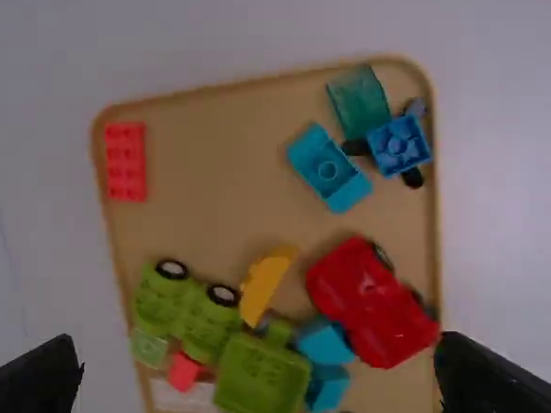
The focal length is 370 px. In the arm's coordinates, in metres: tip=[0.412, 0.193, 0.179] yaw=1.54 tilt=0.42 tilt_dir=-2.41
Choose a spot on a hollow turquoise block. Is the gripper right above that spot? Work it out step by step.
Hollow turquoise block: at (329, 170)
Spot straight below the gripper: (334, 225)
Gap right in the image ≈ -0.002 m
Gap up in the image ≈ 0.042 m
Image right, in the arm's axes = (cos(yaw), sin(yaw)) = (cos(1.54), sin(1.54)) = (0.031, 1.000)
Image up, in the arm's axes = (-sin(yaw), cos(yaw)) = (-1.000, 0.031)
Move = gap right × image right + gap up × image up = -0.002 × (0.031, 1.000) + 0.042 × (-1.000, 0.031) = (-0.042, -0.001) m
Goal = tip + move = (0.412, 0.193) + (-0.042, -0.001) = (0.370, 0.192) m
Length of the move = √((-0.042)² + (-0.001)²) = 0.042 m
Lined up (within 0.02 m)? 0.042 ≥ 0.02, so no
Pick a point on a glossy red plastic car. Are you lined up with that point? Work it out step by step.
Glossy red plastic car: at (373, 306)
Spot straight below the gripper: (334, 225)
Gap right in the image ≈ 0.031 m
Gap up in the image ≈ -0.054 m
Image right, in the arm's axes = (cos(yaw), sin(yaw)) = (cos(1.54), sin(1.54)) = (0.031, 1.000)
Image up, in the arm's axes = (-sin(yaw), cos(yaw)) = (-1.000, 0.031)
Move = gap right × image right + gap up × image up = 0.031 × (0.031, 1.000) + (-0.054) × (-1.000, 0.031) = (0.055, 0.029) m
Goal = tip + move = (0.412, 0.193) + (0.055, 0.029) = (0.467, 0.222) m
Length of the move = √(0.055² + 0.029²) = 0.062 m
Lined up (within 0.02 m)? 0.062 ≥ 0.02, so no
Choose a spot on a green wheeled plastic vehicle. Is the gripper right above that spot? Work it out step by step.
Green wheeled plastic vehicle: at (170, 300)
Spot straight below the gripper: (334, 225)
Gap right in the image ≈ -0.130 m
Gap up in the image ≈ -0.064 m
Image right, in the arm's axes = (cos(yaw), sin(yaw)) = (cos(1.54), sin(1.54)) = (0.031, 1.000)
Image up, in the arm's axes = (-sin(yaw), cos(yaw)) = (-1.000, 0.031)
Move = gap right × image right + gap up × image up = -0.130 × (0.031, 1.000) + (-0.064) × (-1.000, 0.031) = (0.060, -0.132) m
Goal = tip + move = (0.412, 0.193) + (0.060, -0.132) = (0.472, 0.061) m
Length of the move = √(0.060² + (-0.132)²) = 0.145 m
Lined up (within 0.02 m)? 0.145 ≥ 0.02, so no
